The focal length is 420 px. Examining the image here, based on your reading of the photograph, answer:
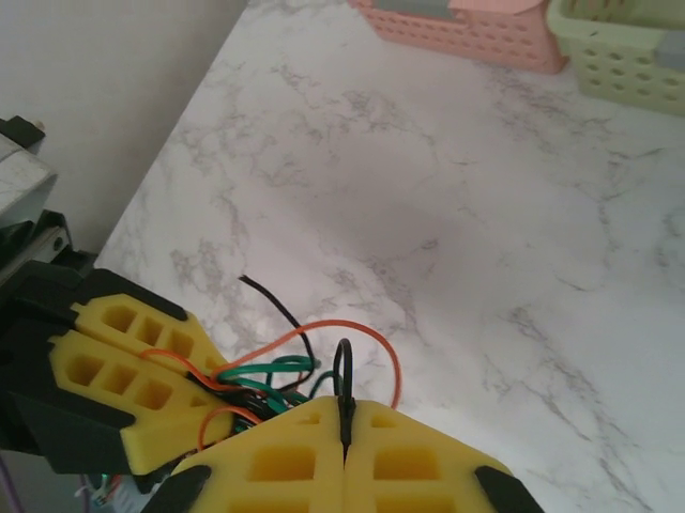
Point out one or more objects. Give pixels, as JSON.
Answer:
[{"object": "single black strand", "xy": [347, 374]}]

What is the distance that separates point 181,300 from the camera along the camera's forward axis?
484 mm

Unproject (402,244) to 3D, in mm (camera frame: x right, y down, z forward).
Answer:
(49, -13, 346)

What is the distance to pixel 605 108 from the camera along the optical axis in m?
0.29

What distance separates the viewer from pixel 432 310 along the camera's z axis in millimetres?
314

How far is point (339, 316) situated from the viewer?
14.19 inches

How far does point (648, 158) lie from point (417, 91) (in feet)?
0.64

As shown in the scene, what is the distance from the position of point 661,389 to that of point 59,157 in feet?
2.32

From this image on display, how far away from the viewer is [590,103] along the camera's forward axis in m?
0.29

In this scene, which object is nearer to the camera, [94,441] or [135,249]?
[94,441]

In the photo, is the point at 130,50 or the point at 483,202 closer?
the point at 483,202

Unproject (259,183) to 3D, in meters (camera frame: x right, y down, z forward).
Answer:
(-0.092, -0.085, 0.470)

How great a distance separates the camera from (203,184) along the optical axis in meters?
0.53

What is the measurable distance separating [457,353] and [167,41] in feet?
1.97

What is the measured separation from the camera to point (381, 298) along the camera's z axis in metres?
0.34

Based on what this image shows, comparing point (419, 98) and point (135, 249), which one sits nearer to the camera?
point (419, 98)

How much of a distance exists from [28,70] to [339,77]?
400 mm

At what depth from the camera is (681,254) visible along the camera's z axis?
0.793ft
